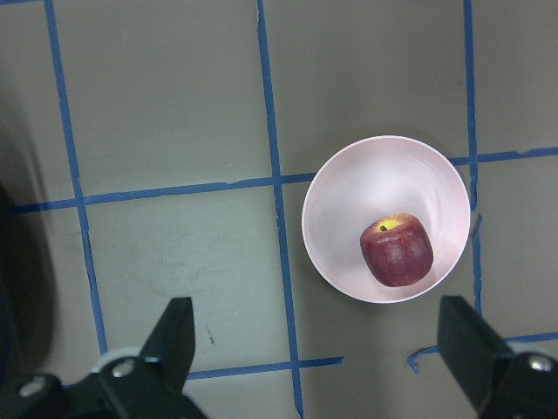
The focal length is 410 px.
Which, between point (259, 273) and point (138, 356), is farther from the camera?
point (259, 273)

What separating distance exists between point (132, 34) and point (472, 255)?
1.590 ft

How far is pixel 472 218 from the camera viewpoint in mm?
503

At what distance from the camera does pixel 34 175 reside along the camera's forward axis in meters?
0.483

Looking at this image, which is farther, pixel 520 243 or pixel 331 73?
pixel 520 243

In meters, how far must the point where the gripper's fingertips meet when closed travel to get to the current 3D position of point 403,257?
0.288

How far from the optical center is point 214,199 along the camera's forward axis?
1.615 feet

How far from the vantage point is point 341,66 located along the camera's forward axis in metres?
0.476

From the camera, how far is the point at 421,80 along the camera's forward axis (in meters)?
0.481

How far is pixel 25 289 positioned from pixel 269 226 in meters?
0.310

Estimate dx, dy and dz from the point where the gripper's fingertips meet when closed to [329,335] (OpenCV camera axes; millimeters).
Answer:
(43, 123, 358)

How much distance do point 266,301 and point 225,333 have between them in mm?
67

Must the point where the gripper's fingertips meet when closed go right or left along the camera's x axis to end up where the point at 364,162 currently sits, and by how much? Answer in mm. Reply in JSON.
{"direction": "right", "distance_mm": 82}

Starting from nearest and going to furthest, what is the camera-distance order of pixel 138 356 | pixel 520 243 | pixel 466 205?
pixel 138 356, pixel 466 205, pixel 520 243

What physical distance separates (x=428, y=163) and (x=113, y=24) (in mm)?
396

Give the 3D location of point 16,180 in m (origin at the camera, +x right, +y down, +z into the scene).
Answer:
(-0.320, -0.033, 0.483)

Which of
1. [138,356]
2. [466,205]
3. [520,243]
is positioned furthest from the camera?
[520,243]

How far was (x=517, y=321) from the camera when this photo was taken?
52.1 cm

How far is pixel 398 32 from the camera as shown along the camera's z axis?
0.473 meters

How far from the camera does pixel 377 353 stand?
0.522 m

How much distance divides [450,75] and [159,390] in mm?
491

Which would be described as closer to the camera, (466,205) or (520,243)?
(466,205)

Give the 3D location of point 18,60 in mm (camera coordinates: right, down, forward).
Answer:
(-307, -169, 467)

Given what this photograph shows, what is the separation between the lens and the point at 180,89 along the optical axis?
18.72 inches

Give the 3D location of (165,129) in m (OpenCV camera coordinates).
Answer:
(-0.142, -0.092, 0.481)

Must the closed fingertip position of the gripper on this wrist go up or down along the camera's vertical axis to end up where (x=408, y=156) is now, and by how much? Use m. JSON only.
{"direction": "up", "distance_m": 0.099}

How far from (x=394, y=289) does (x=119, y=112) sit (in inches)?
15.24
